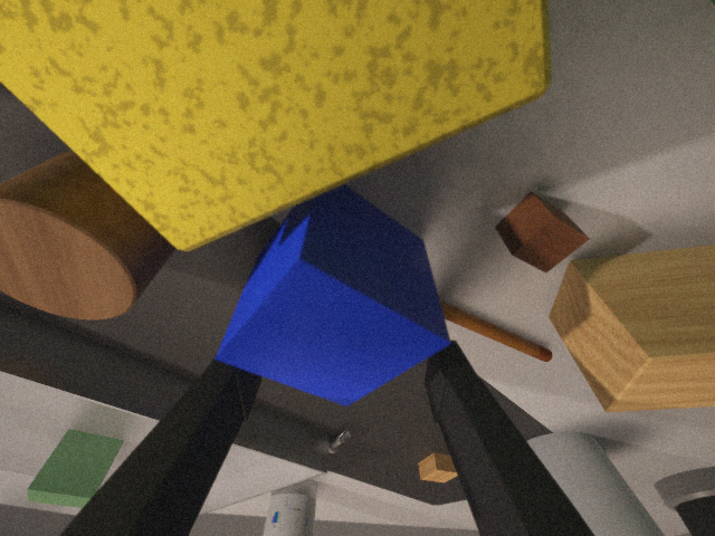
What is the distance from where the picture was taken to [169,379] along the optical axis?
18.7cm

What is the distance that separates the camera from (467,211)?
115 millimetres

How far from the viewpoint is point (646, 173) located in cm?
10.5

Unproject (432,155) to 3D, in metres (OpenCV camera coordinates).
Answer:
(0.025, -0.037, 0.102)

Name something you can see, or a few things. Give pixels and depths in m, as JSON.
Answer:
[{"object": "sponge", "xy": [263, 92], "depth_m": 0.057}, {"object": "cube", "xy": [540, 233], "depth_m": 0.100}, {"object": "block", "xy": [336, 302], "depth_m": 0.075}, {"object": "pen", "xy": [495, 333], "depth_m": 0.152}, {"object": "bolt", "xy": [336, 440], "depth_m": 0.243}, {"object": "cylinder", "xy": [75, 242], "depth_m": 0.084}]

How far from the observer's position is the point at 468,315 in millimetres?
147

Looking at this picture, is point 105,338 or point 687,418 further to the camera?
point 687,418

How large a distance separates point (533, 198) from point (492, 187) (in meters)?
0.01

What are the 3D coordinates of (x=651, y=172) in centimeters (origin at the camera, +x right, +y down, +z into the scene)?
(10.1, -3.3, 10.5)

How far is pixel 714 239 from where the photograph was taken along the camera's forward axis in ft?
0.40

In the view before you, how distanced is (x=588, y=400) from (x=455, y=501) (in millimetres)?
273

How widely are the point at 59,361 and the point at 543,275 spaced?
0.24 metres

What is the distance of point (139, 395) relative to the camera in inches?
6.76

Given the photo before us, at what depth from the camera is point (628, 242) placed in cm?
12.4

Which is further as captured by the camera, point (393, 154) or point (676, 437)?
point (676, 437)

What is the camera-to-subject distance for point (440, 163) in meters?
0.10

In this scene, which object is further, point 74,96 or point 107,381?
point 107,381

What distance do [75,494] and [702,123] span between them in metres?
0.40
